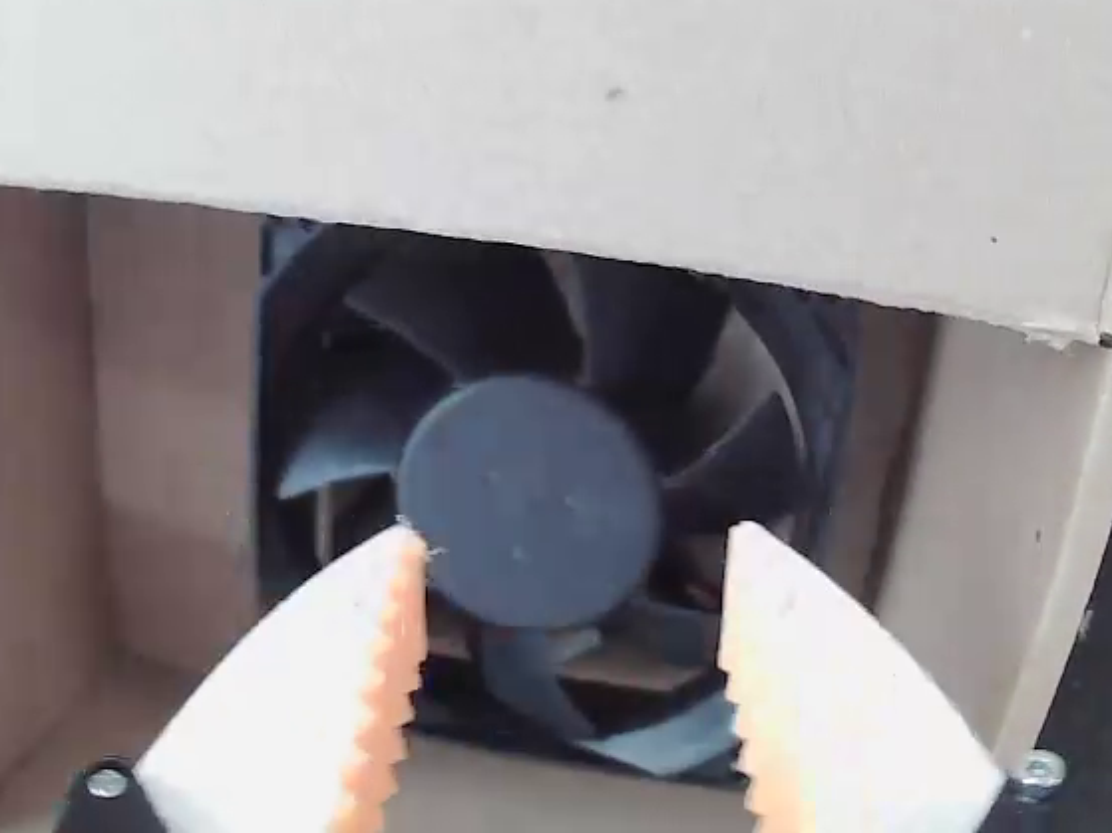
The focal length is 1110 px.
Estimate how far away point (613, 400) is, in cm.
19.4
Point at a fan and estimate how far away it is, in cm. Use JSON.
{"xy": [536, 498], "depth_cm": 17.2}
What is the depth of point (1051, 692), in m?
0.114
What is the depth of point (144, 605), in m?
0.231
